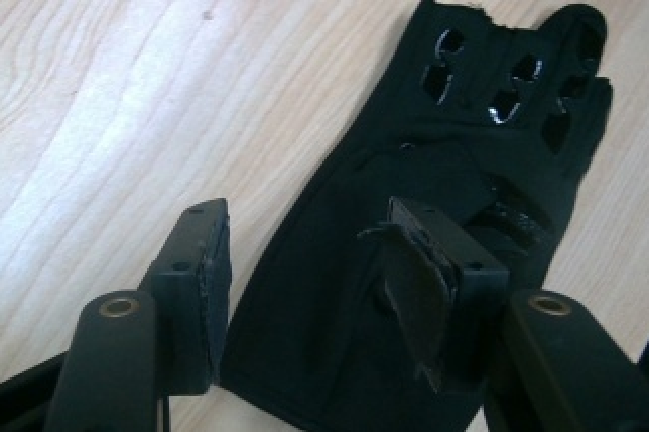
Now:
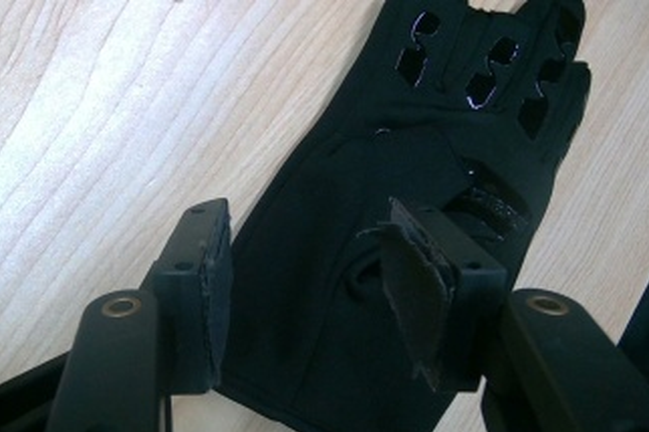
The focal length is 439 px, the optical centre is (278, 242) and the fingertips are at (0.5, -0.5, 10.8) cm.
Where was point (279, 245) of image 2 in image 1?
[307, 258]
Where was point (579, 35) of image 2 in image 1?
[600, 51]
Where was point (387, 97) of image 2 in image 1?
[413, 113]
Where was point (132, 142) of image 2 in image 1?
[162, 156]
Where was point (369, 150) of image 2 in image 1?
[396, 165]
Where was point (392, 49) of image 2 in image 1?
[417, 65]
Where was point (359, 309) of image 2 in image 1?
[387, 322]
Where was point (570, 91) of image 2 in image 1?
[592, 106]
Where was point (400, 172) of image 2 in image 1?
[425, 187]
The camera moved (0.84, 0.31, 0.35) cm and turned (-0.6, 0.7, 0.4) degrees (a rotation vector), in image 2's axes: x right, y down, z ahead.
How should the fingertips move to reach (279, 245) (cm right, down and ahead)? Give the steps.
Match in image 1: (307, 258)
Lens distortion: small
With the camera's turn undone = (307, 258) rotated by (0.6, -0.7, -0.4) degrees = (302, 253)
Disparity in x = 302 - 279 = 23 px
Pixels from centre = 302 - 278 = 24 px
Depth = (focal length * move right - pixels from centre * move ahead) / disparity = (439 * 0.84 - 24 * 0.35) / 23 = (368.76 - 8.4) / 23 = 360.36 / 23 = 15.7 cm
Right of the camera = (x - centre x) * depth / focal length = (279 - 278) * 15.7 / 439 = 0.0 cm
Down from the camera = (y - centre y) * depth / focal length = (245 - 242) * 15.7 / 439 = 0.1 cm
From the fingertips = (right, down, depth) - fingertips = (0.0, 0.1, 15.7) - (0.5, -0.5, 10.8) = (-0.5, 0.6, 4.9) cm
Would closing now pinch that exact spot? no
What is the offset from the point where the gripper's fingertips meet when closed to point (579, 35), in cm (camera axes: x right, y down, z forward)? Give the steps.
Match in image 1: (600, 51)
Lens distortion: small
With the camera's turn undone = (600, 51) rotated by (0.6, -0.7, -0.4) degrees = (592, 45)
Disparity in x = 592 - 579 = 13 px
Pixels from centre = 592 - 278 = 314 px
Depth = (focal length * move right - pixels from centre * move ahead) / disparity = (439 * 0.84 - 314 * 0.35) / 13 = (368.76 - 109.9) / 13 = 258.86 / 13 = 19.9 cm
Right of the camera ≈ 13.8 cm
Down from the camera ≈ -9.5 cm
From the fingertips = (right, down, depth) - fingertips = (13.8, -9.5, 19.9) - (0.5, -0.5, 10.8) = (13.3, -9.0, 9.1) cm
Would closing now pinch that exact spot? no
